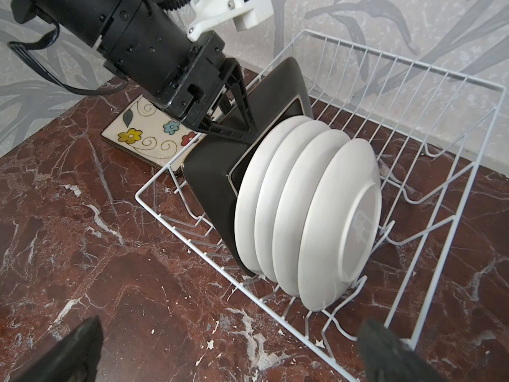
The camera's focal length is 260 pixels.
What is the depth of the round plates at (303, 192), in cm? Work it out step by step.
Real size ≈ 16.5 cm
Endpoints: (280, 284), (320, 129)
Size in pixels = √((320 - 280)² + (284 - 129)²) = 160 px
Distance = focal length × real size / size in pixels = 260 × 16.5 / 160 = 26.8 cm
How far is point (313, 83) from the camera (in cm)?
60.5
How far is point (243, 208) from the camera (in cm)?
27.2
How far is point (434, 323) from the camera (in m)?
0.335
